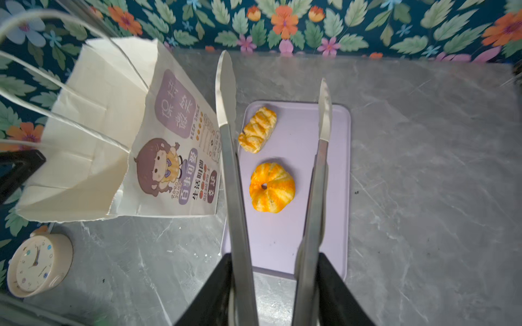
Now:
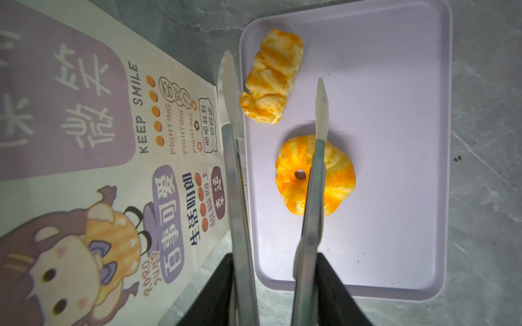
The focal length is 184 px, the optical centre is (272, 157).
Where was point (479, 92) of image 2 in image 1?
[367, 157]
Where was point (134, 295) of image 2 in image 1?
[169, 192]
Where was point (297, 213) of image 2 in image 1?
[258, 210]
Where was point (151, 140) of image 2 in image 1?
[194, 135]
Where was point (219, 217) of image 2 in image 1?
[208, 201]
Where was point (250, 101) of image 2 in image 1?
[243, 137]
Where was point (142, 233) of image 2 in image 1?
[180, 169]
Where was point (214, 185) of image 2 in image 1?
[211, 180]
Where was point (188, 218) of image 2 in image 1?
[196, 182]
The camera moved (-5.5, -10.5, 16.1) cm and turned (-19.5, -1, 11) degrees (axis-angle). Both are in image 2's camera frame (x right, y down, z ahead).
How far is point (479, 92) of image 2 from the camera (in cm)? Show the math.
Same point in image 1: (367, 157)
Lens distortion: small
With the camera's turn undone = (367, 157) rotated by (19.5, 1, -11) degrees = (371, 71)
Shift in x = 371 − 479 = -108 px
Pixels from centre = 371 − 272 = 99 px
Depth = (focal length × move right − pixels from centre × move ahead) ÷ shift = (184 × (-5.5) − 99 × 16.1) ÷ (-108) = (-1012 − 1593.9) ÷ (-108) = -2605.9 ÷ (-108) = 24.1 cm
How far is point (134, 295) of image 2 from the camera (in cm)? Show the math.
Same point in image 1: (169, 192)
Lens distortion: small, but non-square pixels can throw off triangulation
Estimated depth ≈ 12.3 cm
